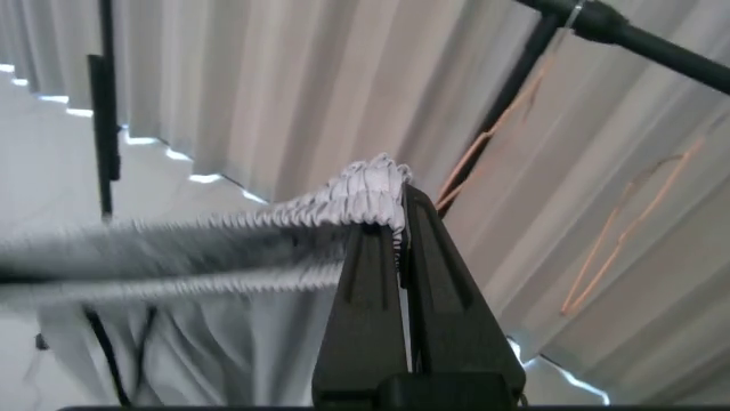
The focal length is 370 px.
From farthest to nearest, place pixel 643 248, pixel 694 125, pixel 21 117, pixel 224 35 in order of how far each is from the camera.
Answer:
pixel 21 117 → pixel 224 35 → pixel 643 248 → pixel 694 125

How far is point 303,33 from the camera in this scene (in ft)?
4.153

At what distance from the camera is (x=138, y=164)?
161.4cm

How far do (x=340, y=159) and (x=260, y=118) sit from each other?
0.379 m

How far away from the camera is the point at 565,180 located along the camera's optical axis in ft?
3.780

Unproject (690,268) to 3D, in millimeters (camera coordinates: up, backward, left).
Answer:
(-197, -1139, -1034)

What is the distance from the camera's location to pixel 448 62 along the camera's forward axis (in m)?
1.106

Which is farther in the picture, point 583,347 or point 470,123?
point 583,347

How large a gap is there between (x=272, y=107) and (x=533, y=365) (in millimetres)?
1456

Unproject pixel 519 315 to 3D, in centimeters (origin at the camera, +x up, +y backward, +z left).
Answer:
(-41.9, -140.3, -60.4)

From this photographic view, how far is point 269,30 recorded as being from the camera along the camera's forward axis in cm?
130.8

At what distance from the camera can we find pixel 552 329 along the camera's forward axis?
136.5 centimetres

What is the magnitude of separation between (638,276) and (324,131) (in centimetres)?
120.1

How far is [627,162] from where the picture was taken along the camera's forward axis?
104.5 cm

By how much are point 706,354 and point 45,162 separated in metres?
2.524

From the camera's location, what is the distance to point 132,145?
67.06 inches

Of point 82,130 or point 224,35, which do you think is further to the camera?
point 82,130

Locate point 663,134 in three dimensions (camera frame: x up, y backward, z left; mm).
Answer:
(199, -999, -831)

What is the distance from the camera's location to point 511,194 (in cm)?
122.3

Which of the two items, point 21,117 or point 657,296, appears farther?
point 21,117

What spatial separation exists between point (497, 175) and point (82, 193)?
151.8cm

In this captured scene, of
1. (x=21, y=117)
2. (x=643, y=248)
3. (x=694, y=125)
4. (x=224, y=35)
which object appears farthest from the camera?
(x=21, y=117)

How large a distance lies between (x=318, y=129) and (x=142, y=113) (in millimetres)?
901
